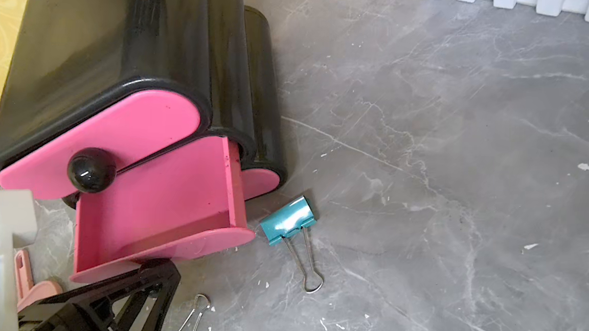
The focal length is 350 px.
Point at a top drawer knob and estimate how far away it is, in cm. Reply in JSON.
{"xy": [91, 168], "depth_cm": 24.3}
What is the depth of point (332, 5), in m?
0.41
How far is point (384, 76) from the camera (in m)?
0.35
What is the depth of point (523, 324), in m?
0.24
